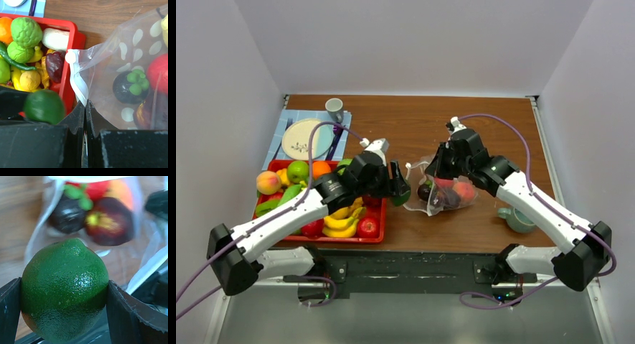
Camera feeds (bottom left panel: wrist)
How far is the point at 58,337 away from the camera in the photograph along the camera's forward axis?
0.410 ft

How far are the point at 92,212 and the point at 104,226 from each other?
27 mm

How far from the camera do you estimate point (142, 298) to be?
485 mm

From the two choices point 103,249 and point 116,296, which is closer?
point 116,296

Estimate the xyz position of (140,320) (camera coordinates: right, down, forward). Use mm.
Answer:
(21, 23, 74)

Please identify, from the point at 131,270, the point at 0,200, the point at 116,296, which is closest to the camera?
the point at 116,296

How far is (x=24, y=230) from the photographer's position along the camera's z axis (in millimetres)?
299

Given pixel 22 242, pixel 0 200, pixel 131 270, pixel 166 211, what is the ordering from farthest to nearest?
pixel 131 270, pixel 22 242, pixel 0 200, pixel 166 211

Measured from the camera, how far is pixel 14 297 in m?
0.118

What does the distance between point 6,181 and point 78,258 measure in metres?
0.219

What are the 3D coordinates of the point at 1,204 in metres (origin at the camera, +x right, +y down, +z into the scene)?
(-0.123, -0.083, 0.273)

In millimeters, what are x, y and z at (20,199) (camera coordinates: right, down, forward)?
(-99, -95, 289)

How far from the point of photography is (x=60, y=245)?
0.431 feet

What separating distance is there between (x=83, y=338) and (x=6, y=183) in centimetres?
32.4

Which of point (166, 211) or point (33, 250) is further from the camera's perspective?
point (33, 250)

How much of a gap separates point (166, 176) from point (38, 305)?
127mm

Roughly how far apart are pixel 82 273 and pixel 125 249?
1.099ft

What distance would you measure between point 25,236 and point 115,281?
229mm

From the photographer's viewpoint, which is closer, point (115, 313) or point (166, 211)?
point (115, 313)

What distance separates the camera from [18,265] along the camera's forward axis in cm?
30.2

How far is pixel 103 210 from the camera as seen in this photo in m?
0.278

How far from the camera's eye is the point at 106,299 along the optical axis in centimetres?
13.7

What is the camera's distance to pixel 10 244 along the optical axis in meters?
0.290
